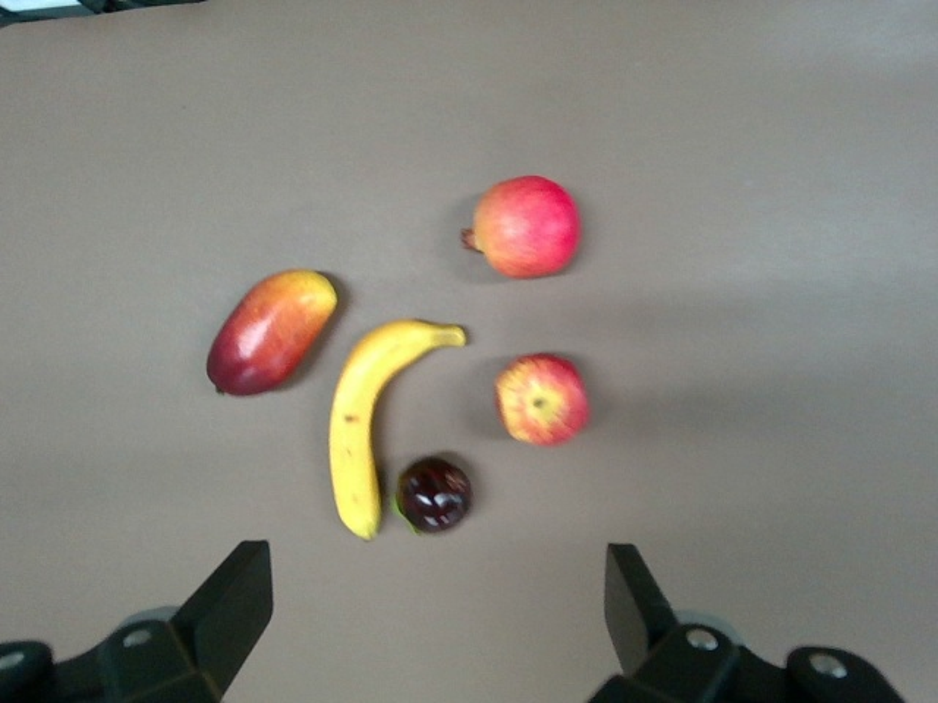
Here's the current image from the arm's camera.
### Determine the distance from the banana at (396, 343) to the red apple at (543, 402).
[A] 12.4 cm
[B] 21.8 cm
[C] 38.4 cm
A

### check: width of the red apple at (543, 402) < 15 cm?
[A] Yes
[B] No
A

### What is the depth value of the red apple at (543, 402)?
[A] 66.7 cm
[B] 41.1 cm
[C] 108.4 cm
B

